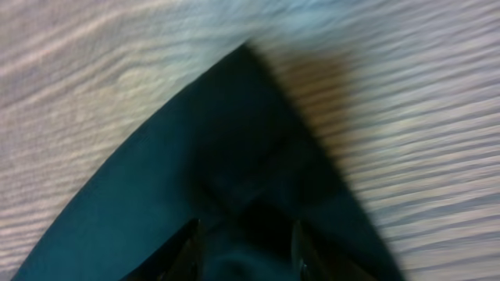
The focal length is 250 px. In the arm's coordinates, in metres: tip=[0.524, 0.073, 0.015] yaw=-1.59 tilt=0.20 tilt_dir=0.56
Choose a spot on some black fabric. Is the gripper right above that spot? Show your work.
Black fabric: at (223, 163)
Spot straight below the gripper: (251, 211)
Gap right in the picture ≈ -0.012 m
Gap up in the picture ≈ 0.021 m
Picture right, in the arm's axes = (cos(yaw), sin(yaw)) = (cos(-1.59), sin(-1.59)) = (-0.019, -1.000)
Picture up, in the arm's axes = (-sin(yaw), cos(yaw)) = (1.000, -0.019)
Move = gap right · picture right + gap up · picture up = -0.012 · (-0.019, -1.000) + 0.021 · (1.000, -0.019) = (0.021, 0.012) m
Goal = tip + move = (0.524, 0.073) + (0.021, 0.012) = (0.545, 0.085) m
Length of the move = √(0.021² + 0.012²) = 0.024 m
Lined up (within 0.02 m)? 0.024 ≥ 0.02, so no
